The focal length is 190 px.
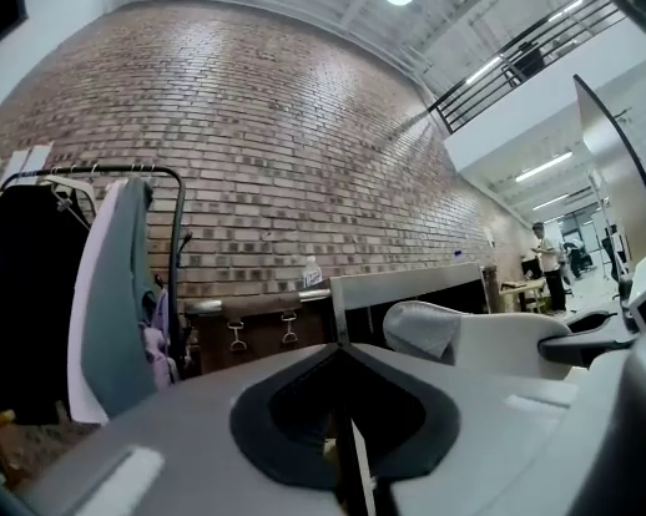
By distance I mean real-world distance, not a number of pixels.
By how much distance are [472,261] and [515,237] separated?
394.2 cm

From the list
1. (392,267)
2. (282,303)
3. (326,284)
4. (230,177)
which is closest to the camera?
(282,303)

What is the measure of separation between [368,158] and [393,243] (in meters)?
0.720

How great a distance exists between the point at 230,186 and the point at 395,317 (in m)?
0.907

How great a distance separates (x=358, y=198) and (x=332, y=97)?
1.123 m

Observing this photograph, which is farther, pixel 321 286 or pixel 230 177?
pixel 230 177

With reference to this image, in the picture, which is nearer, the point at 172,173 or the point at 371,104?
the point at 172,173

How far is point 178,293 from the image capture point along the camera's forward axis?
651 millimetres

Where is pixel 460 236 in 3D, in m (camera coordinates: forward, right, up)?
(1.760, 1.518, 0.240)

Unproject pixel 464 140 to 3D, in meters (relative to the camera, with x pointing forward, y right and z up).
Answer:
(2.185, 2.195, 1.874)

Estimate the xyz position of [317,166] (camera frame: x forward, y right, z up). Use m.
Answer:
(1.109, -0.042, 0.575)

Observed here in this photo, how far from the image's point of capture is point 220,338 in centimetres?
34.2

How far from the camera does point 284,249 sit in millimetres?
886

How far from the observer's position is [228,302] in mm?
338

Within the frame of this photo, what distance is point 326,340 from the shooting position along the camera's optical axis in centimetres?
42.0

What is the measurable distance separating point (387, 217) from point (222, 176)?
1.049 metres

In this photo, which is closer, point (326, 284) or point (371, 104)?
point (326, 284)

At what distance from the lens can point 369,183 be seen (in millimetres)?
1277

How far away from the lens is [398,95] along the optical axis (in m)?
2.226

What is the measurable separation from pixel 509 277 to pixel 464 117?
317.3cm

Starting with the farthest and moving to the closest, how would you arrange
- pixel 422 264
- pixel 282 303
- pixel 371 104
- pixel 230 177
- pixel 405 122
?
pixel 405 122
pixel 371 104
pixel 422 264
pixel 230 177
pixel 282 303

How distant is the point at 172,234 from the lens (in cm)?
50.6

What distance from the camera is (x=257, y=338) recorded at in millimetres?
357
